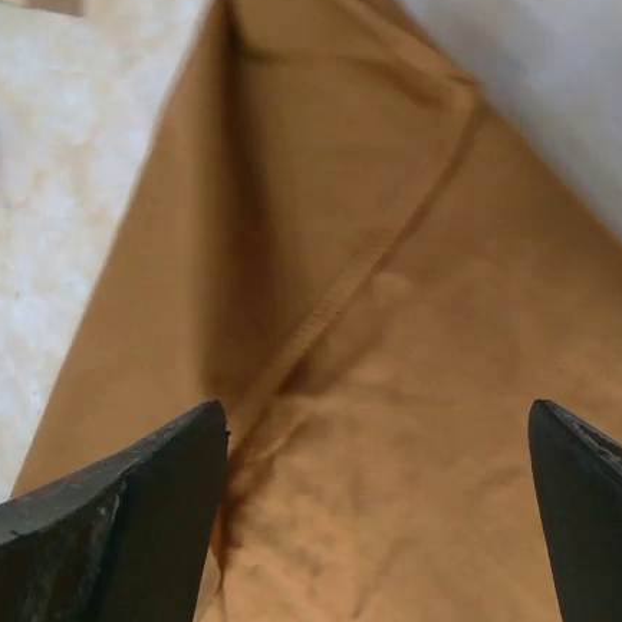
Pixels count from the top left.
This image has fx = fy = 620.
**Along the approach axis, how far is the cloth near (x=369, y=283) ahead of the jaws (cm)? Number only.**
7.4

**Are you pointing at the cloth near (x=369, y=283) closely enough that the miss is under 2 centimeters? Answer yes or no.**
no

